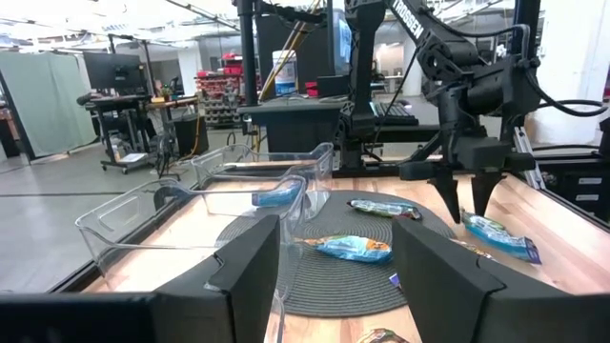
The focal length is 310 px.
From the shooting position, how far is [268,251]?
85 mm

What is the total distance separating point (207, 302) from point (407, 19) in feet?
1.806

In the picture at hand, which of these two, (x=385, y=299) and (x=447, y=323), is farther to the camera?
(x=385, y=299)

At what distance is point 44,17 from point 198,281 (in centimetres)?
590.2

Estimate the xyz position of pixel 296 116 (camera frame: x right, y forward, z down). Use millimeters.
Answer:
(-37, 1087, -204)

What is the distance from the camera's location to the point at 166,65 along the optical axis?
4538 mm

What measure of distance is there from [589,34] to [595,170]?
270.1 cm

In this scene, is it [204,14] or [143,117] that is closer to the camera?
[143,117]

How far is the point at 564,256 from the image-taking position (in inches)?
16.69

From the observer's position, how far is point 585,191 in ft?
2.655

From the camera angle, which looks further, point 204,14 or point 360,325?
point 204,14

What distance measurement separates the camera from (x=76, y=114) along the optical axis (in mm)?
3839

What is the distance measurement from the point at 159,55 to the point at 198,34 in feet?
2.139

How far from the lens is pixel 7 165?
12.928 feet

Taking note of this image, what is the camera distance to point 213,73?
14.691 ft

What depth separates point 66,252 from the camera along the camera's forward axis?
2050 mm

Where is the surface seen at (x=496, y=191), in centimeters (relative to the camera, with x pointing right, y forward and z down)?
(40.7, 66.2, 3.5)
